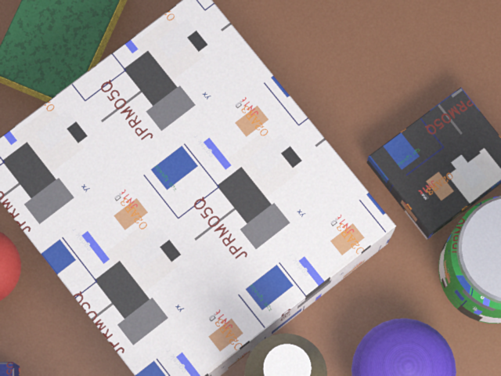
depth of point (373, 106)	126.6 centimetres.
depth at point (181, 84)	118.6 centimetres.
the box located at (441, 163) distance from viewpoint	123.1 centimetres.
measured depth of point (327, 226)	116.6 centimetres.
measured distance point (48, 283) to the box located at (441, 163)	30.5 centimetres.
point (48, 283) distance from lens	124.0 centimetres.
